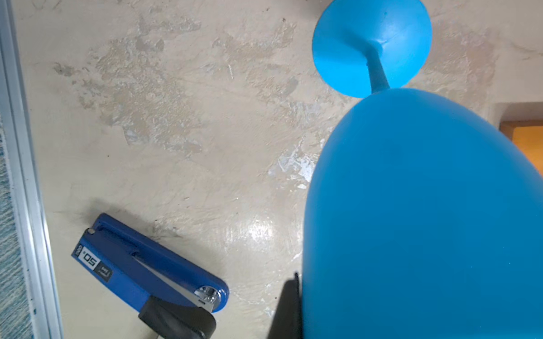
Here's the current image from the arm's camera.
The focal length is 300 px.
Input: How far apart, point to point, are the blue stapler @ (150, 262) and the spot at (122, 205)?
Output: 0.060 metres or so.
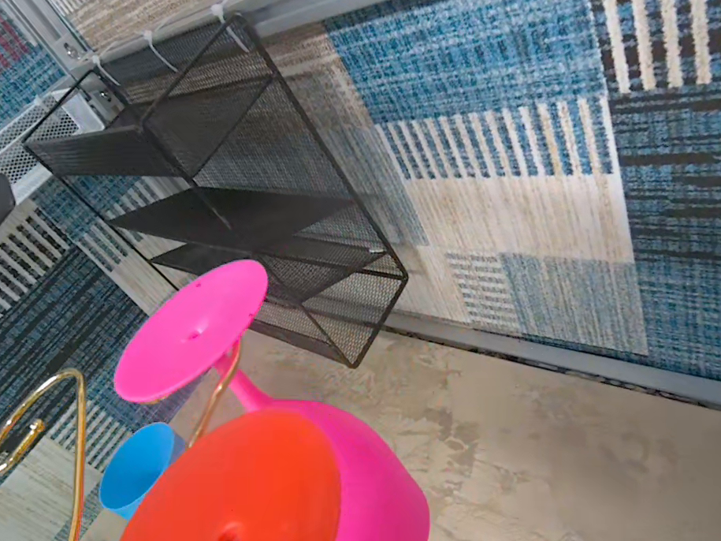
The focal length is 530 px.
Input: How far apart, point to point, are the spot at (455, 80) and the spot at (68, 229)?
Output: 0.578 metres or so.
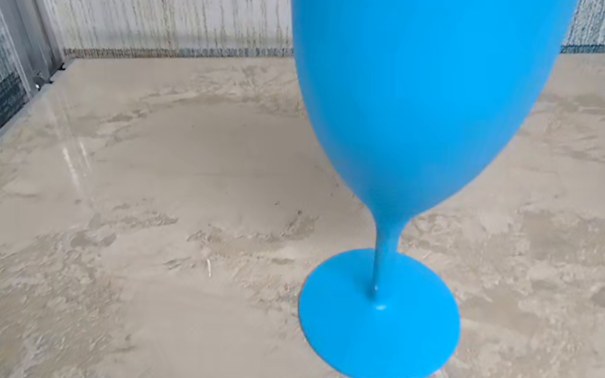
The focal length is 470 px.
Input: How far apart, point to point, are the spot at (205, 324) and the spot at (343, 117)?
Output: 0.128 metres or so.
